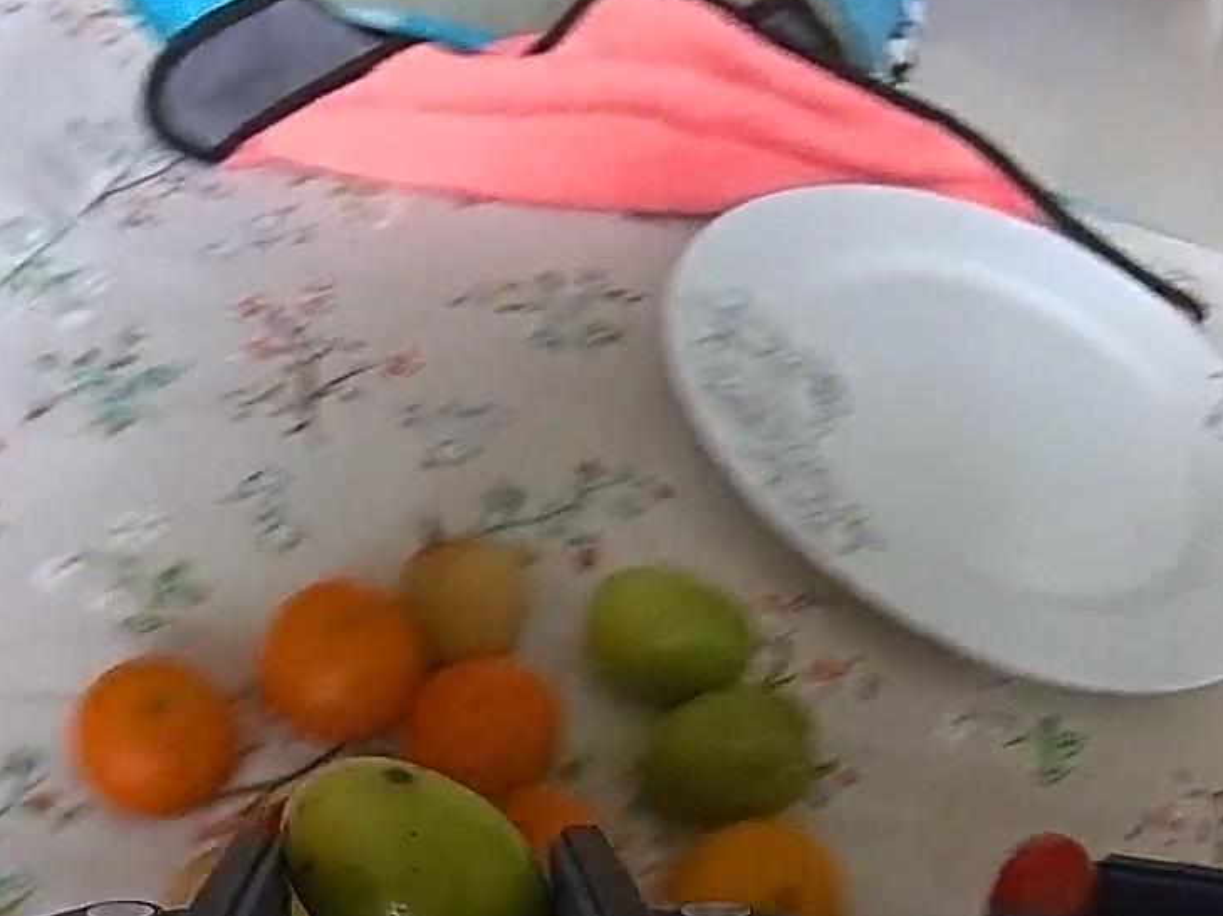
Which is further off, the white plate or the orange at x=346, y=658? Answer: the white plate
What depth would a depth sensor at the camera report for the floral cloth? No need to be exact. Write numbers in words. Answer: thirty-one centimetres
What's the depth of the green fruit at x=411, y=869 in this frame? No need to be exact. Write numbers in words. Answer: fourteen centimetres
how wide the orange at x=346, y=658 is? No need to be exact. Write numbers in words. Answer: three centimetres
